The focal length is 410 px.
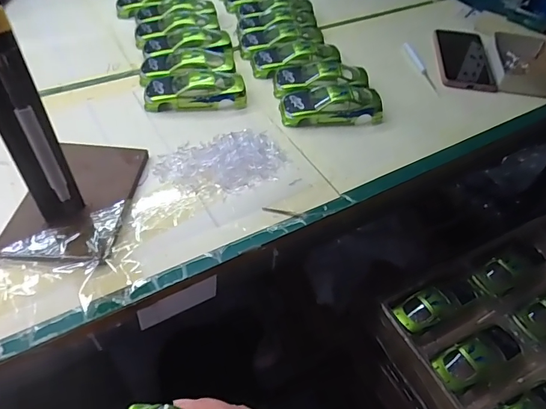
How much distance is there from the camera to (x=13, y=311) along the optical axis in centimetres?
34.1

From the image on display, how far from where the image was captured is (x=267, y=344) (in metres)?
0.961

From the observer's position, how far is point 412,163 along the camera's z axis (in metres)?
0.488

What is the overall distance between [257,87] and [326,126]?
11.9 cm

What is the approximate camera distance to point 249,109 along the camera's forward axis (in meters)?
0.540

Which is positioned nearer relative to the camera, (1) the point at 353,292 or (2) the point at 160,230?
(2) the point at 160,230

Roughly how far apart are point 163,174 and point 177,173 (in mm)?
15

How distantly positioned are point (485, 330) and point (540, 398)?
3.55 inches

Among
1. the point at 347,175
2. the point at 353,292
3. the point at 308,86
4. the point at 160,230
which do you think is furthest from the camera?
the point at 353,292

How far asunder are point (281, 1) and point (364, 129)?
31.1 centimetres

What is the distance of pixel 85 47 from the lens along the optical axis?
614 mm

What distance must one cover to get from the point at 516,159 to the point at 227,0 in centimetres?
87.9

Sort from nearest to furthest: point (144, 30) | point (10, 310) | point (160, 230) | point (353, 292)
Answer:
point (10, 310), point (160, 230), point (144, 30), point (353, 292)

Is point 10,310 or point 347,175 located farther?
point 347,175

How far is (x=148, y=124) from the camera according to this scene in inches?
20.11

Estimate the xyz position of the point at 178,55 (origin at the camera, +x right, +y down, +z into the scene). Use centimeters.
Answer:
(-13.0, -20.4, 56.9)

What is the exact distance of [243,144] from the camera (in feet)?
1.550

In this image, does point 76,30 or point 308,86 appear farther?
point 76,30

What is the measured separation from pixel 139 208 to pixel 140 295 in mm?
98

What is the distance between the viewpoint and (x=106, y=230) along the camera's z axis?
39.0 centimetres

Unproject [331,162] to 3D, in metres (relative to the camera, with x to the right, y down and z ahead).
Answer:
(0.068, -0.049, 0.488)

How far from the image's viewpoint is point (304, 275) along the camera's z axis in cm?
91.8

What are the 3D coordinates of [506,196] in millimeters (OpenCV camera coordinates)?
(587, -20, 1042)
